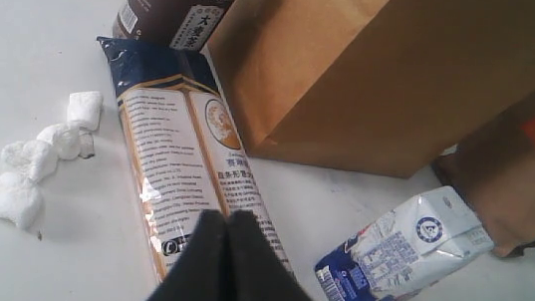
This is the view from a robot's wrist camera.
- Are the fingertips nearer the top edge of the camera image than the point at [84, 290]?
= yes
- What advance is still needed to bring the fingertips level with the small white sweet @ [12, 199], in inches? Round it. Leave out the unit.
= 5
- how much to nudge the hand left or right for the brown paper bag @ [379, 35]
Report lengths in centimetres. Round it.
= right 9
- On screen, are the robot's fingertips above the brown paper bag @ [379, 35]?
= no
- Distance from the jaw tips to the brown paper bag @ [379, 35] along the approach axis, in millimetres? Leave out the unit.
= 193
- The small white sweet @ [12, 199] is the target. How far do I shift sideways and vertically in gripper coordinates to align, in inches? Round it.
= left 4, down 2
